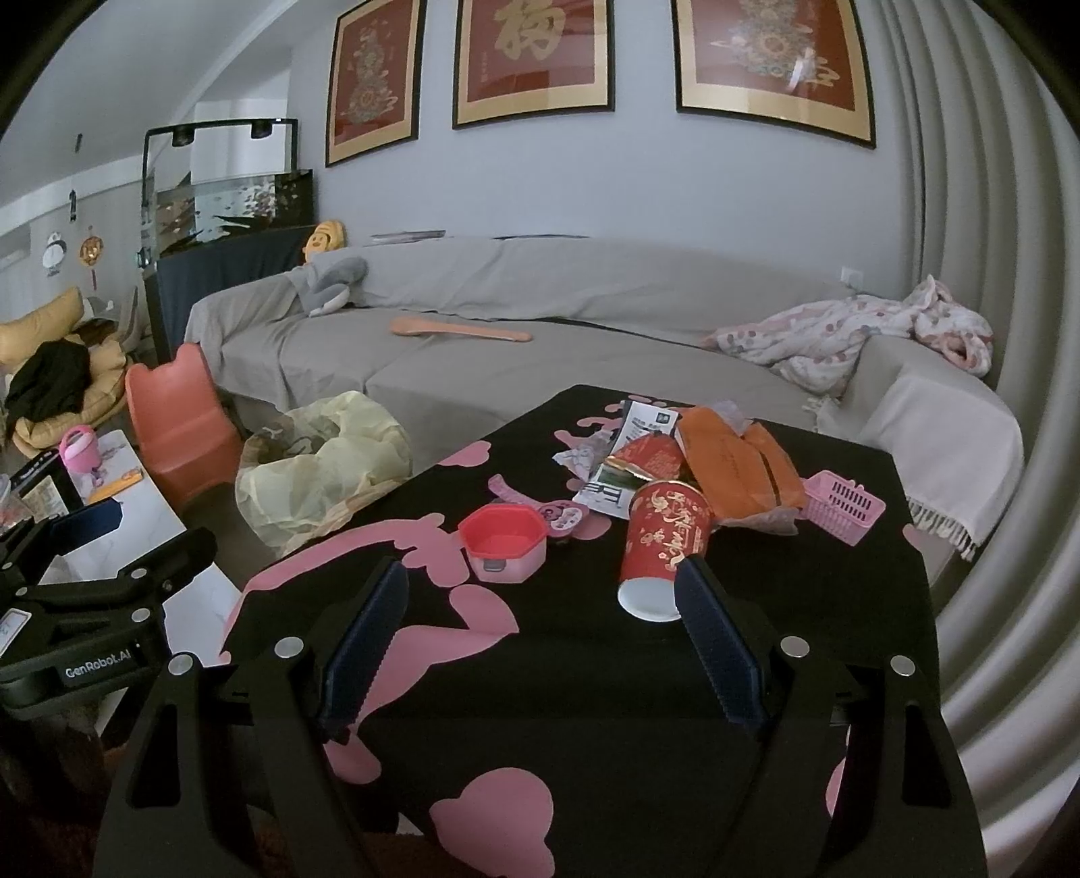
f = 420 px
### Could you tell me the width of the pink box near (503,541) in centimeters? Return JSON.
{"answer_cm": 6}

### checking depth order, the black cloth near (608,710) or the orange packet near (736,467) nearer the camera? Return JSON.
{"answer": "black cloth"}

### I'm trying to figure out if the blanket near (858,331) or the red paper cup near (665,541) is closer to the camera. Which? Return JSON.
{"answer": "red paper cup"}

